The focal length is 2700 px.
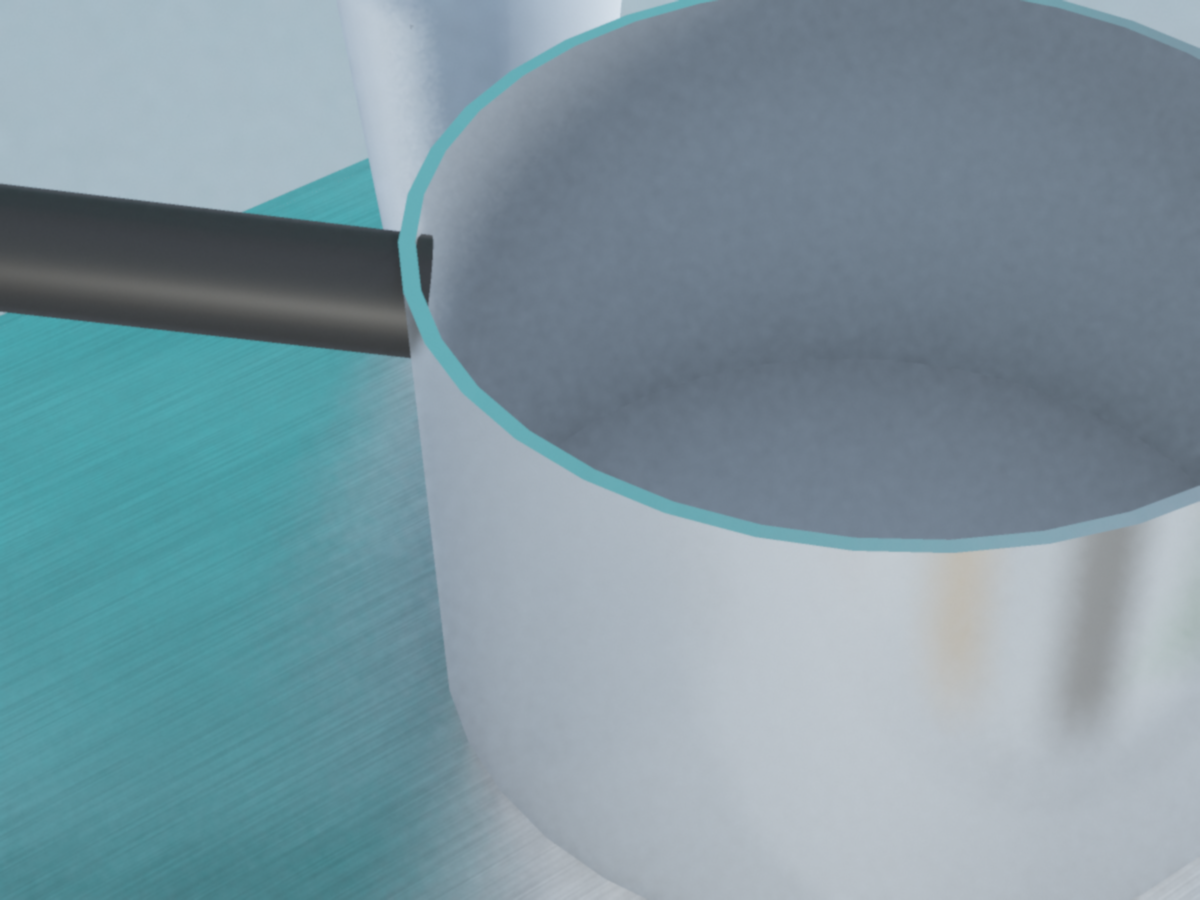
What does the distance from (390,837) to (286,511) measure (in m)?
0.094

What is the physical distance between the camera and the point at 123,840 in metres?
0.489

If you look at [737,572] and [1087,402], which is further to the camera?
[1087,402]

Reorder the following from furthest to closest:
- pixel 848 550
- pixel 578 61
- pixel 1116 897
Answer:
pixel 578 61
pixel 1116 897
pixel 848 550

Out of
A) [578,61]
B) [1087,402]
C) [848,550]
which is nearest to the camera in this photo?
[848,550]

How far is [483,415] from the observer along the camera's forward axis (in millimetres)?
431

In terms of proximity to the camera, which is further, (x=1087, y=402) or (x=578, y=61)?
(x=1087, y=402)

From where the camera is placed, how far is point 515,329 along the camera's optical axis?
1.758 feet

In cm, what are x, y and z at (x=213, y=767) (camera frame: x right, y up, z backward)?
(-7.2, -5.9, -50.2)

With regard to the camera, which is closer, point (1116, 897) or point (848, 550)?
point (848, 550)

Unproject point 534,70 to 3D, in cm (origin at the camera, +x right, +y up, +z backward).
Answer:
(-1.2, 7.2, -50.9)

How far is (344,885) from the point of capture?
0.479 metres

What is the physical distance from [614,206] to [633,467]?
0.055 meters

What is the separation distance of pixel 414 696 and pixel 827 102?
0.147 metres

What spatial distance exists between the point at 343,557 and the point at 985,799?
160mm

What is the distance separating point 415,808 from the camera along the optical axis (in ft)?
1.619

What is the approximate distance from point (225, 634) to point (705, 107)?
0.142 meters

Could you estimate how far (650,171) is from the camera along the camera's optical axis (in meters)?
0.544

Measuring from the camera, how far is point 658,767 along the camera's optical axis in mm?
450

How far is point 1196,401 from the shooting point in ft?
1.785

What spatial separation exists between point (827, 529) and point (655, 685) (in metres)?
0.115

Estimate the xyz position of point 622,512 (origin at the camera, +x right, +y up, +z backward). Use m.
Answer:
(0.003, -0.010, -0.416)

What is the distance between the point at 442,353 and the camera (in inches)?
17.41
